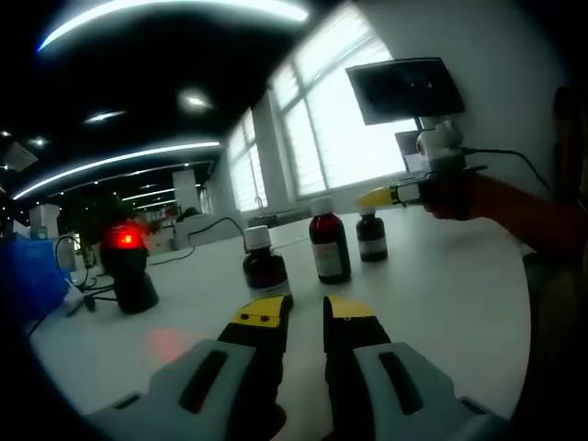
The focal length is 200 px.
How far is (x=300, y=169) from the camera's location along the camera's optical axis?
2319mm

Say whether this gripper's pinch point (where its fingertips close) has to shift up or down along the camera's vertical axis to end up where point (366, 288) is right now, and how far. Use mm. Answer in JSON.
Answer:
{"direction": "down", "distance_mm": 41}

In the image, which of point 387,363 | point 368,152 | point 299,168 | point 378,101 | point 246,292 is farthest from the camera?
point 299,168

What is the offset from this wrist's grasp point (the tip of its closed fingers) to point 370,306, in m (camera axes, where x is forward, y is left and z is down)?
(0.058, -0.073, 0.046)

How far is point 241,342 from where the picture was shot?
6.7 centimetres

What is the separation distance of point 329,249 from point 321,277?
46 millimetres

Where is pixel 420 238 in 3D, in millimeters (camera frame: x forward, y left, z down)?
(348, -239, 48)

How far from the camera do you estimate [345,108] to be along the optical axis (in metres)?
1.653

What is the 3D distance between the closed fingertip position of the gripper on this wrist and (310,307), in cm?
10.7

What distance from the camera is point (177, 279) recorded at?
408 mm

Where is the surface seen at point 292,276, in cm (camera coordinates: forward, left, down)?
(33.0, 1.9, 10.6)

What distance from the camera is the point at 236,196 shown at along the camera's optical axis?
398.3 cm

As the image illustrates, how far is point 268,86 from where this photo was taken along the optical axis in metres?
2.441

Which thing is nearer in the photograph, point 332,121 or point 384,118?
point 384,118

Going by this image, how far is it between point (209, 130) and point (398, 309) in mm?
4129

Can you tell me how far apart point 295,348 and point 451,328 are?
135mm

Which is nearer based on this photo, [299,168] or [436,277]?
[436,277]

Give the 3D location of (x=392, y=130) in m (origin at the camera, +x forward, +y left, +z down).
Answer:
(1.365, -0.724, -0.689)

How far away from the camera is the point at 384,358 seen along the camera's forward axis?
0.054 metres

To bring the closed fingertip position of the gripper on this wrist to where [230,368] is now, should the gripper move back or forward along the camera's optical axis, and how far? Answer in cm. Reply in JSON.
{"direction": "back", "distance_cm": 7.5}

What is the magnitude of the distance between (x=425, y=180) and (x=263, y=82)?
10.407 feet

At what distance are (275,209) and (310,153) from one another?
3.366ft

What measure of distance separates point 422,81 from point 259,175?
267.6cm

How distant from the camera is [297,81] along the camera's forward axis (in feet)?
6.587

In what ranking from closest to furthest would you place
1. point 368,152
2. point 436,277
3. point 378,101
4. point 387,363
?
point 387,363 → point 436,277 → point 378,101 → point 368,152

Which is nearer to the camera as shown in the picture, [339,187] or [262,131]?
[339,187]

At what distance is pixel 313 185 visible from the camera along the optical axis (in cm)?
221.0
